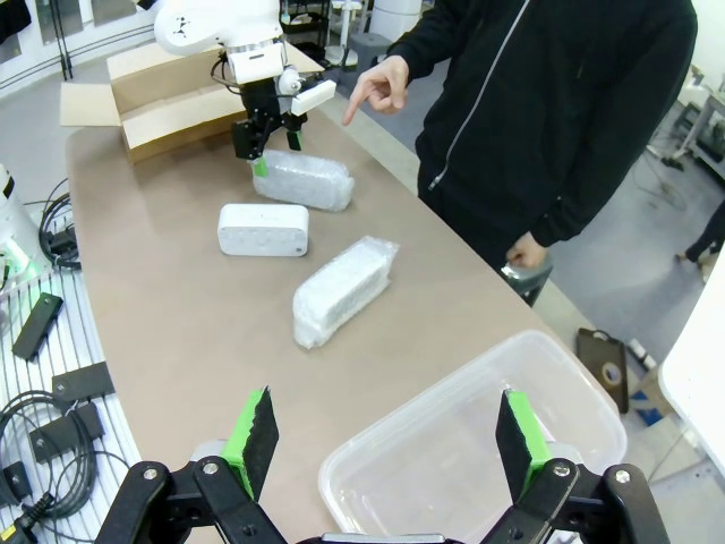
What's the z-distance of the spot at 151,130 from the camera, in cm?
Answer:
roughly 63.5cm
What's the z-distance of the spot at 94,61 from the camera, in cm?
Answer:
roughly 294.7cm
What's the z-distance of the spot at 713,328 from the camera, in cm?
Answer:
roughly 68.0cm
What's the z-distance of the spot at 645,354 from the camera, in cm?
Answer:
roughly 168.0cm
What's the z-distance of the spot at 514,16 from the camera, in cm?
Answer:
roughly 55.0cm
